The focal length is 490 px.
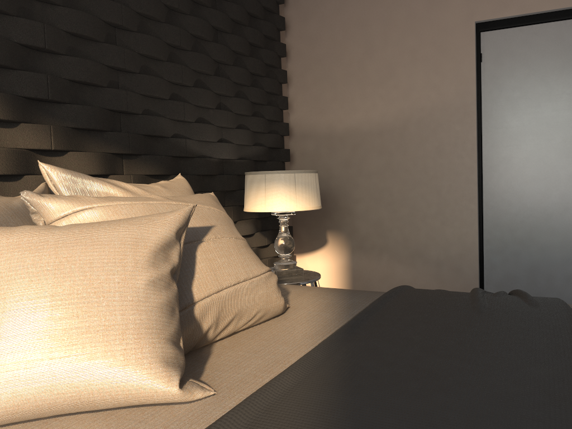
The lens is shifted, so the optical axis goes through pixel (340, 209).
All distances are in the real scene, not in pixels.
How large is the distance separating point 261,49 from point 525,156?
1.97 meters

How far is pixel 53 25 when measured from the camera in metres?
2.01

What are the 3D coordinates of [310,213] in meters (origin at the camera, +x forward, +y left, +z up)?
(3.95, 0.23, -0.03)

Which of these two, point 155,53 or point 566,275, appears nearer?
point 155,53

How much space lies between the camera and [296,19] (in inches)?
153

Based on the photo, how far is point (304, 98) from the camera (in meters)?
3.90

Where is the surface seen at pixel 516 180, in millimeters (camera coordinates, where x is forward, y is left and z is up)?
(3355, -1208, 201)

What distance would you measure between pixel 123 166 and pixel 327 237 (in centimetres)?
185

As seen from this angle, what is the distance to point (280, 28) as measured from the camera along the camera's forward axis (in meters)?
3.70

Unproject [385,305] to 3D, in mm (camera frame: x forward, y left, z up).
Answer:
(1558, -144, -303)

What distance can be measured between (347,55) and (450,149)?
1069 millimetres

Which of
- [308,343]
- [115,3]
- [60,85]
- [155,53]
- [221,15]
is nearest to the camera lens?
[308,343]

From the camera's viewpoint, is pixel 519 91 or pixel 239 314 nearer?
pixel 239 314

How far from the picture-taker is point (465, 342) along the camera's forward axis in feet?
3.96

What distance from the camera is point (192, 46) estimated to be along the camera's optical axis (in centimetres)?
280

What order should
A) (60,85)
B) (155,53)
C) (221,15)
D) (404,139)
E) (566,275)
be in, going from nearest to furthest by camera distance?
(60,85), (155,53), (221,15), (566,275), (404,139)

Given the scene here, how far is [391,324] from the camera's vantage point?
1.36m

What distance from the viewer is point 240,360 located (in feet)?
3.87

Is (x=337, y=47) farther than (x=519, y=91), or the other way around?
(x=337, y=47)

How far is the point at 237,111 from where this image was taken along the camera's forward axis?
3171 mm

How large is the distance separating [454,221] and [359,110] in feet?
3.57

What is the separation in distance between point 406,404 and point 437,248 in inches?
108

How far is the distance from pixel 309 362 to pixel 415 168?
265 cm
